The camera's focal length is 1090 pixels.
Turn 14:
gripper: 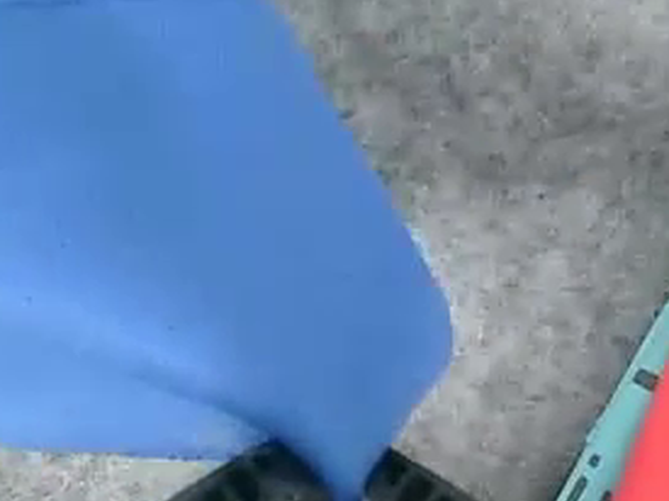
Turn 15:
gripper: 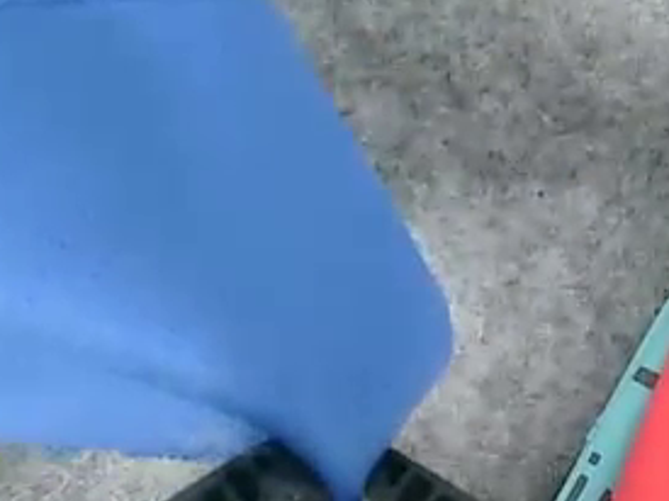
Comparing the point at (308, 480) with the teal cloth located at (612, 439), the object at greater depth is the teal cloth located at (612, 439).
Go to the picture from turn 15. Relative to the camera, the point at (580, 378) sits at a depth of 263 millimetres.
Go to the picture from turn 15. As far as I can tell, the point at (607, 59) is 251 millimetres from the camera.
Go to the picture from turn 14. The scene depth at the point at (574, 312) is 260 millimetres.
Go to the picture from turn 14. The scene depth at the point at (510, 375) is 261 millimetres.
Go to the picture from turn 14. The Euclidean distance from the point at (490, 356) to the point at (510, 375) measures 7 millimetres.
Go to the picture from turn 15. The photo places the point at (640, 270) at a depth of 260 millimetres.
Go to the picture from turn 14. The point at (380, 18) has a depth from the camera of 246 millimetres.
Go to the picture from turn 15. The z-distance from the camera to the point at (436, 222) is 255 millimetres.
